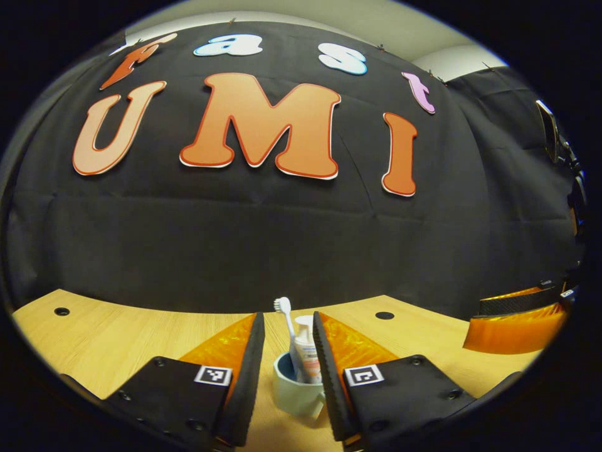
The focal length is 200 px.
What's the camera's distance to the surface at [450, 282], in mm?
732
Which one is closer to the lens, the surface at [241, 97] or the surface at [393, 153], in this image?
surface at [241, 97]
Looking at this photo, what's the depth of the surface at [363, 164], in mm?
548
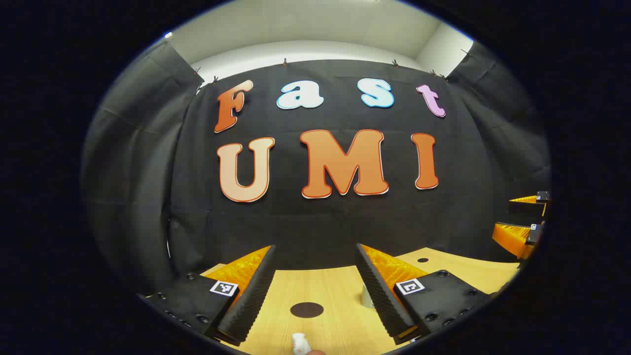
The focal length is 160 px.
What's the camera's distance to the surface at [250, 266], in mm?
95
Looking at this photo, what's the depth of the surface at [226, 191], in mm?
637
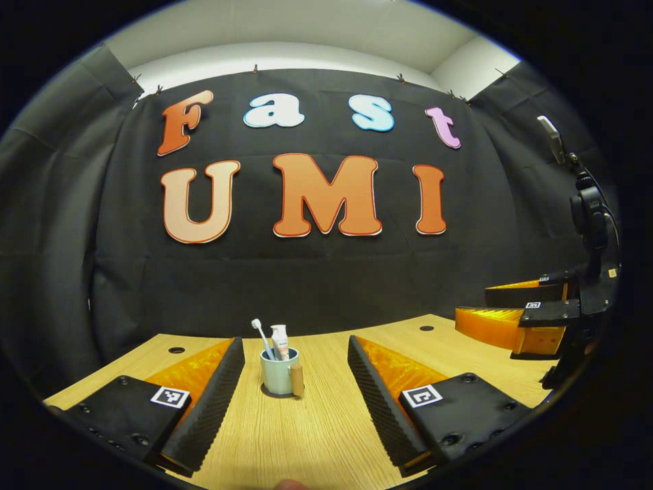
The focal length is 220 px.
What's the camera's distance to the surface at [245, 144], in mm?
669
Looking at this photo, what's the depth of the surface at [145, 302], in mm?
593
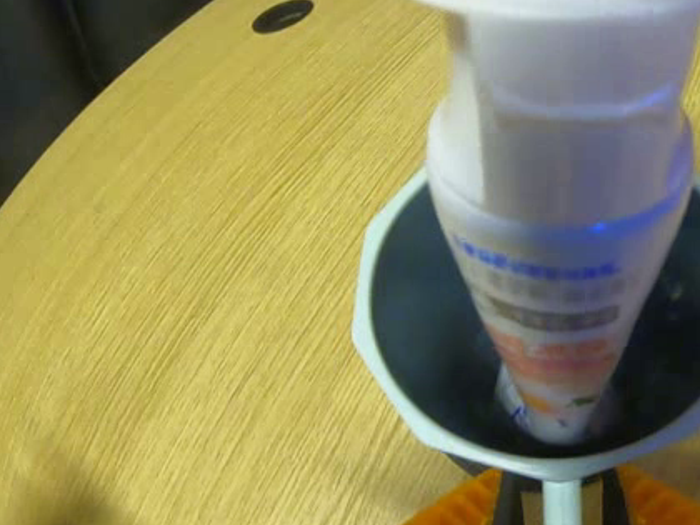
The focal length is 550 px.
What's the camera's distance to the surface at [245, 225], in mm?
251
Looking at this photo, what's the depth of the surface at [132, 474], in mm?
207
